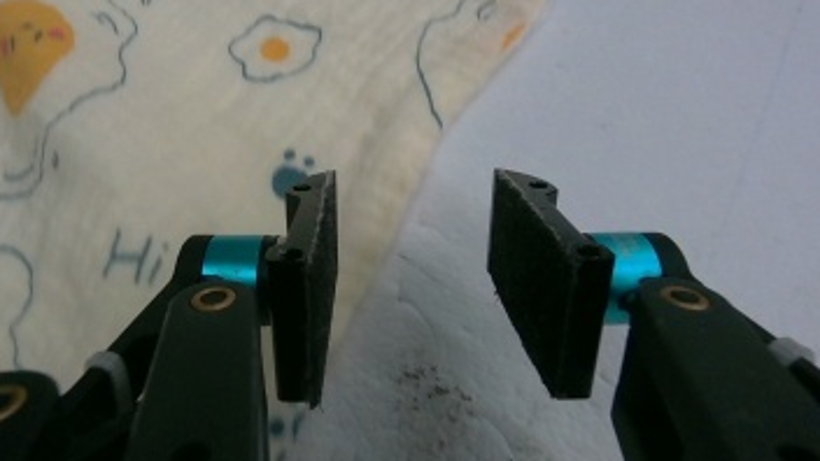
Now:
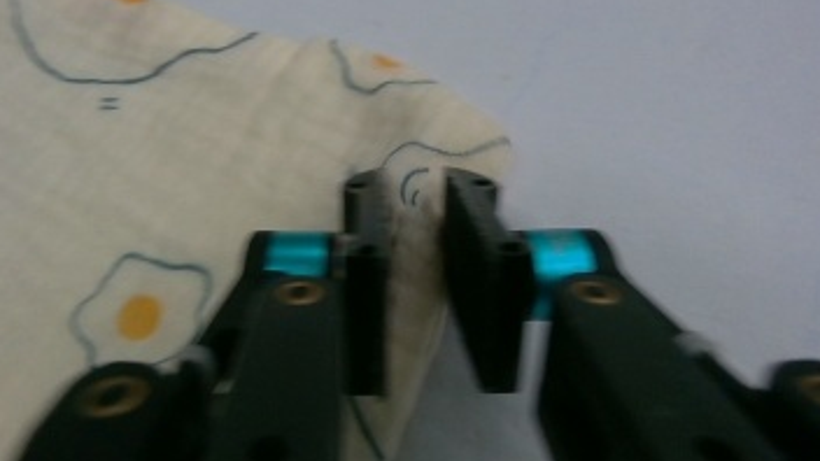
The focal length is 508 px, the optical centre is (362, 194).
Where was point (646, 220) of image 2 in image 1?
[666, 29]
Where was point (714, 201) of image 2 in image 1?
[710, 24]
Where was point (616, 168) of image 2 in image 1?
[647, 2]
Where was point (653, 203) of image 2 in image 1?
[671, 21]
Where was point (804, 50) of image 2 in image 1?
out of view
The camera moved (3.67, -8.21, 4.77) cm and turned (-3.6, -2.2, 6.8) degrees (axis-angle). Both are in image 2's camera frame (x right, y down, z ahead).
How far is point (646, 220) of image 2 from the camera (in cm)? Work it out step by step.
Same point in image 1: (666, 29)
Lens distortion: small
Corrected for the turn = (666, 29) rotated by (3.6, 2.2, -6.8) degrees = (676, -50)
Shift in y = -50 - 220 = -270 px
Pixels from centre = -50 - 194 = -244 px
Depth = (focal length * move down - pixels from centre * move ahead) / shift = (508 * (-8.21) - (-244) * 4.77) / (-270) = (-4170.68 - (-1163.88)) / (-270) = -3006.8 / (-270) = 11.1 cm
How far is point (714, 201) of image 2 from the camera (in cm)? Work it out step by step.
Same point in image 1: (710, 24)
Lens distortion: small
Corrected for the turn = (710, 24) rotated by (3.6, 2.2, -6.8) degrees = (723, -61)
Shift in y = -61 - 201 = -262 px
Pixels from centre = -61 - 194 = -255 px
Depth = (focal length * move down - pixels from centre * move ahead) / shift = (508 * (-8.21) - (-255) * 4.77) / (-262) = (-4170.68 - (-1216.35)) / (-262) = -2954.33 / (-262) = 11.3 cm
